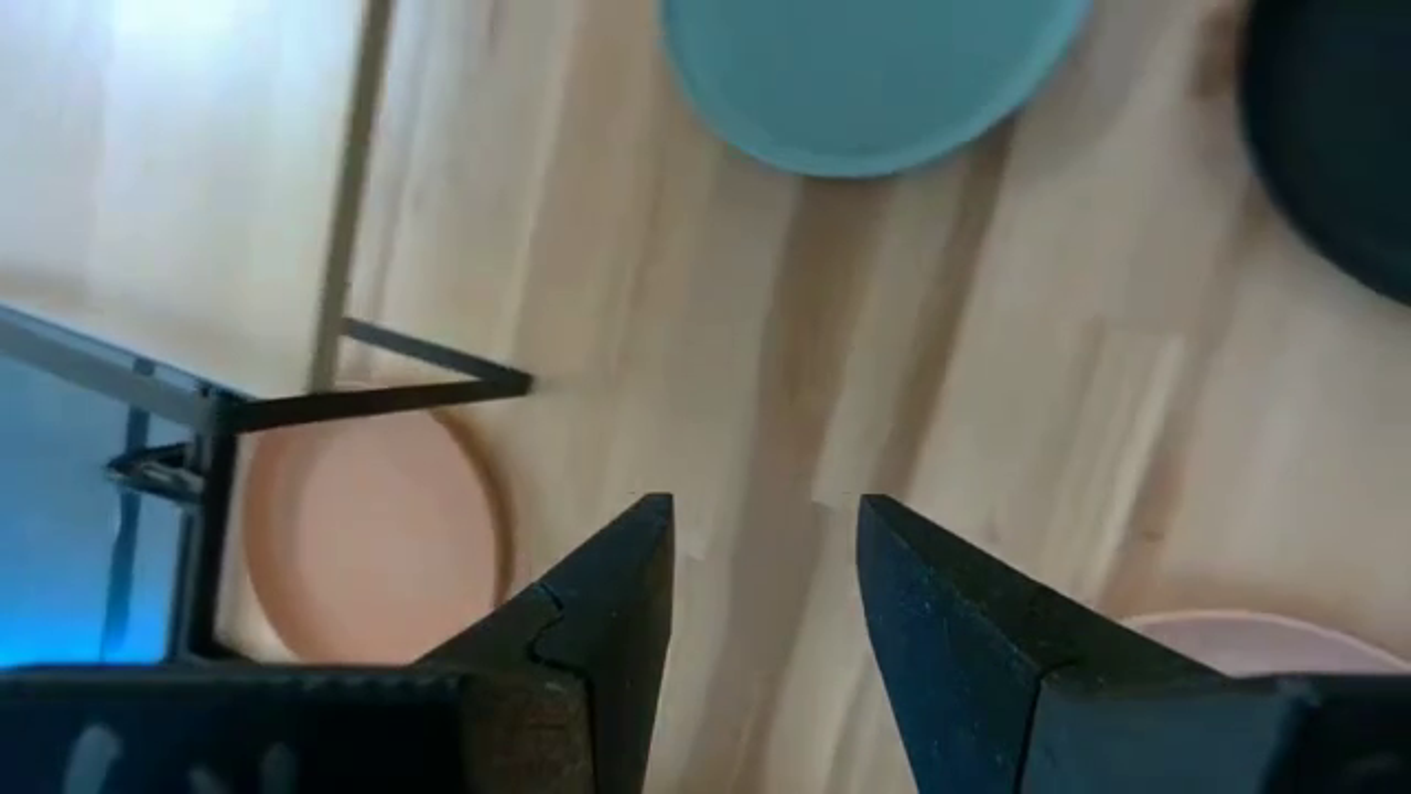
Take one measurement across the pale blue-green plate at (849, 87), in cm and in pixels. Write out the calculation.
Physical size ≈ 15.3 cm
Edges: (684, 89), (1035, 89)
Size in the image = 1035 − 684 = 351 px
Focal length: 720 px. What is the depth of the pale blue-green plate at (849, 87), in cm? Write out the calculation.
Distance = focal length × physical size / size in the image = 720 × 15.3 / 351 = 31.4 cm
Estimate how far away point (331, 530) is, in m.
0.44
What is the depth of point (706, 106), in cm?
33.4
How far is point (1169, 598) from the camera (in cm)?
30.0
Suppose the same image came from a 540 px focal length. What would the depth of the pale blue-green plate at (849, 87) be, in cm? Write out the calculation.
Distance = focal length × physical size / size in the image = 540 × 15.3 / 351 = 23.5 cm
